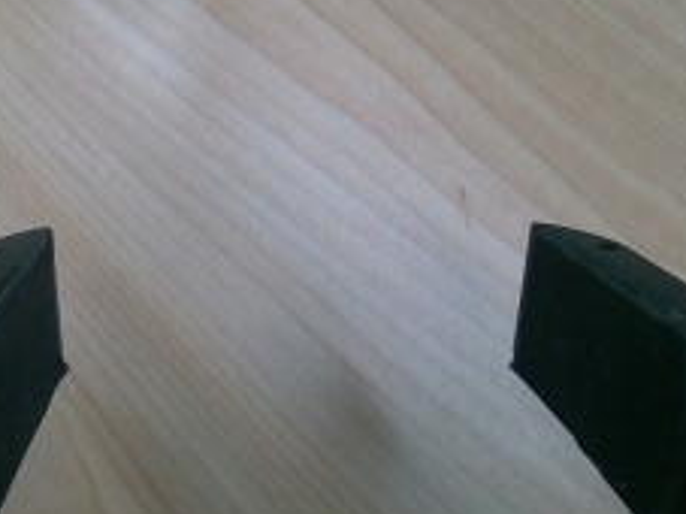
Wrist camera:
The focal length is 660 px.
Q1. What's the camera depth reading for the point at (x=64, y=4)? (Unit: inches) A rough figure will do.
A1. 6

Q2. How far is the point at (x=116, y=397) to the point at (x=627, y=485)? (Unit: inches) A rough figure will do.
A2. 3

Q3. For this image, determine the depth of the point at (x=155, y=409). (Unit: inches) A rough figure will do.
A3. 5

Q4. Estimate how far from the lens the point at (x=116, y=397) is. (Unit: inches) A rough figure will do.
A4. 5

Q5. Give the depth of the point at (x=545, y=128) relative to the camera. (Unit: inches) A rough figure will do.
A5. 7

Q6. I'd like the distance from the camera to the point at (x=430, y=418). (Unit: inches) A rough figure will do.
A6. 5

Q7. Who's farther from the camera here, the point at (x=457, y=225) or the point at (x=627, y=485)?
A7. point at (x=457, y=225)

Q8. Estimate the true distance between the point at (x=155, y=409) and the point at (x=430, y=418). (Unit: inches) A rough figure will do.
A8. 2

